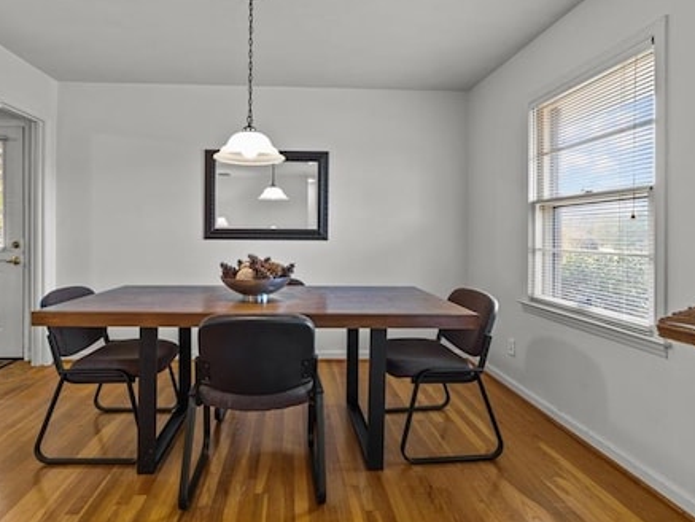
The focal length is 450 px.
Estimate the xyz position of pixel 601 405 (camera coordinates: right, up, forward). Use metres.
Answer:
(1.34, -0.76, 2.54)

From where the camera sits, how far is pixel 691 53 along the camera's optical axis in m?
1.95

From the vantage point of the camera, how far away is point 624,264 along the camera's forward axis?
7.99 feet

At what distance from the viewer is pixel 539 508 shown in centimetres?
203

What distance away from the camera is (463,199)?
437 cm

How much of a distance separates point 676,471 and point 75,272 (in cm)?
438

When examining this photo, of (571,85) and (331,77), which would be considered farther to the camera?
(331,77)

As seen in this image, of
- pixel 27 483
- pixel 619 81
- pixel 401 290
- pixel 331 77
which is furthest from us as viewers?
pixel 331 77

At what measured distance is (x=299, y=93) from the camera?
13.4 feet

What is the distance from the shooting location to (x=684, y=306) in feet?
6.66

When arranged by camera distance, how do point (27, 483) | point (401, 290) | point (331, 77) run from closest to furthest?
point (27, 483), point (401, 290), point (331, 77)

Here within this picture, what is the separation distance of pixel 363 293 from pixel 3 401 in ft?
8.50

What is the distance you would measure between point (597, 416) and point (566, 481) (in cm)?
49

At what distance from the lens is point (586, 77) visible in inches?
102

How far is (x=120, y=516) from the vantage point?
5.95 feet

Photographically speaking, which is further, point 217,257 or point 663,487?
point 217,257

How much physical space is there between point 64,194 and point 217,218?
4.60 feet

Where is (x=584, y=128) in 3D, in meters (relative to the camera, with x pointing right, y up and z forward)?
(1.38, 0.79, 2.71)

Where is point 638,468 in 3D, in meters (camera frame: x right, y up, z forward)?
(1.36, -0.97, 2.28)

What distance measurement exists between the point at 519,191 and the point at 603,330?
1.28m

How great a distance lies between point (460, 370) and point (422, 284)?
1993 millimetres

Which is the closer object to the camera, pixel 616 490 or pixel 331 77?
pixel 616 490

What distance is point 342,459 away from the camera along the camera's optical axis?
7.80 feet
